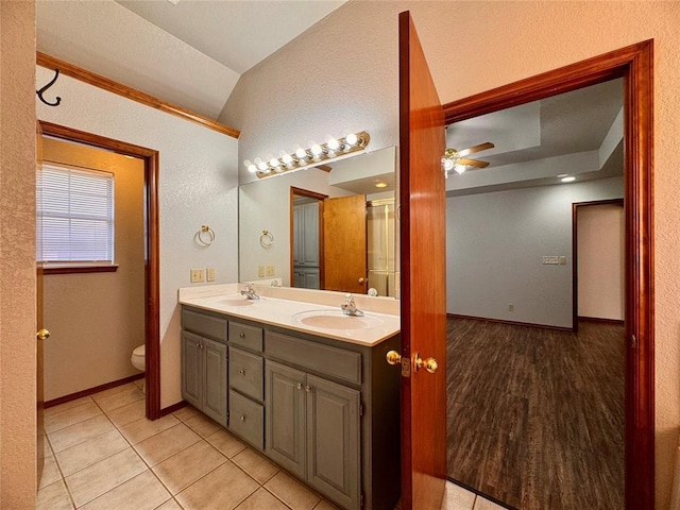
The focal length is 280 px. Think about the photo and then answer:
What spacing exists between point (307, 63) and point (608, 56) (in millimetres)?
1815

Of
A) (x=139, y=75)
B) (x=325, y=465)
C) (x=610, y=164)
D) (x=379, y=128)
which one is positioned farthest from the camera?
(x=610, y=164)

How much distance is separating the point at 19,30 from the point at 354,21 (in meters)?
1.82

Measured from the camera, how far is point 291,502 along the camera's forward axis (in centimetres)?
142

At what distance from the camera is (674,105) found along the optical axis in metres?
1.05

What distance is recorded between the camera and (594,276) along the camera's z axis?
15.4 feet

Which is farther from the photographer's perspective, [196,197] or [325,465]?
[196,197]

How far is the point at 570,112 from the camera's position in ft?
9.06

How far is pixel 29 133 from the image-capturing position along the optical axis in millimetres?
656

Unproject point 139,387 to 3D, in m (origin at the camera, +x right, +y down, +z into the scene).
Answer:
(-1.88, 1.24, 2.65)

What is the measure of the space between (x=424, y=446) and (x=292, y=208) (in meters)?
1.89

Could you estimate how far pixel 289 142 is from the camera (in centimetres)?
232

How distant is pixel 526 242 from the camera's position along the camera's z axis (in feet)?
15.3

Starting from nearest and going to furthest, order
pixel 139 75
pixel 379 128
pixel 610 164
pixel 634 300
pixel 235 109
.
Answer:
pixel 634 300 < pixel 379 128 < pixel 139 75 < pixel 235 109 < pixel 610 164

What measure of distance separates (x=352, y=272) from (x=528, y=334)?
3.72m

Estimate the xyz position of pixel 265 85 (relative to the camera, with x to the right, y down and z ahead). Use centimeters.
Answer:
(-66, -149, 248)

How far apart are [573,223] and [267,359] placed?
493cm

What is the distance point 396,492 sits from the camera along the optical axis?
140 centimetres

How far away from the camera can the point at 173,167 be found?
7.39ft

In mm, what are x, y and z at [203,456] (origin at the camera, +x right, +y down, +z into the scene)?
(-848, 1250, 1749)

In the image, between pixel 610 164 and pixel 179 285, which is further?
pixel 610 164

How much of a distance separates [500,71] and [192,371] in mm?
2759

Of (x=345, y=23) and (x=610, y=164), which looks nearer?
(x=345, y=23)
